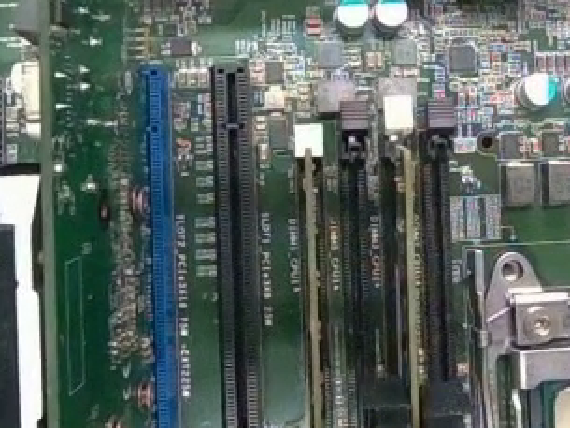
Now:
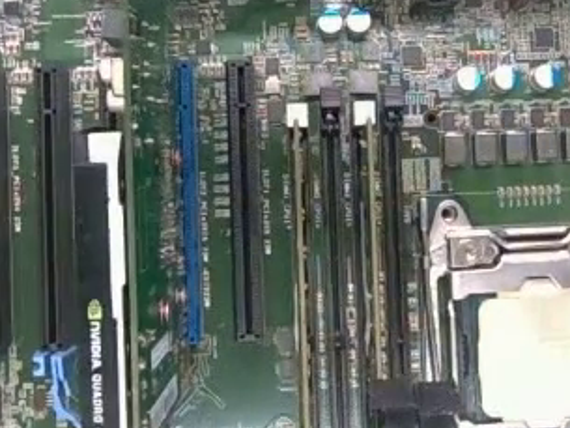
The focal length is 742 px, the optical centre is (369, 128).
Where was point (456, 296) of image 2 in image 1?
[524, 383]
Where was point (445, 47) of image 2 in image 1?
[506, 47]
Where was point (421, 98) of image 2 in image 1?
[474, 115]
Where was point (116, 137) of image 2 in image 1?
[33, 183]
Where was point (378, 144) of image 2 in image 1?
[417, 178]
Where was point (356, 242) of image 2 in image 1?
[387, 309]
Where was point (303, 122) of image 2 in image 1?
[317, 149]
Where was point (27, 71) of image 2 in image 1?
out of view
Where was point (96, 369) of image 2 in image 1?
out of view
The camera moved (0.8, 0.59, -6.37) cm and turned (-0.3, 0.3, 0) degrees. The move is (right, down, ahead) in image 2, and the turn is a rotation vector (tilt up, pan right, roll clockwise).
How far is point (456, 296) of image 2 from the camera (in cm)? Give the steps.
Same point in image 1: (524, 383)
Lens distortion: small
Without the rotation = (524, 383) rotated by (0.3, -0.3, 0) degrees = (520, 378)
Disparity in y = 378 − 296 = 82 px
Pixels from centre = 378 − 128 = 250 px
Depth = (focal length × move down − pixels from centre × move ahead) / disparity = (742 × 0.59 − 250 × (-6.37)) / 82 = (437.78 − (-1592.5)) / 82 = 2030.28 / 82 = 24.8 cm
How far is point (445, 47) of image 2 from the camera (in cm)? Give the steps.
Same point in image 1: (506, 47)
Lens distortion: small
Without the rotation = (506, 47) rotated by (0.3, -0.3, 0) degrees = (502, 43)
Disparity in x = 502 − 445 = 57 px
Pixels from centre = 502 − 369 = 133 px
Depth = (focal length × move right − pixels from centre × move ahead) / disparity = (742 × 0.8 − 133 × (-6.37)) / 57 = (593.6 − (-847.21)) / 57 = 1440.81 / 57 = 25.3 cm
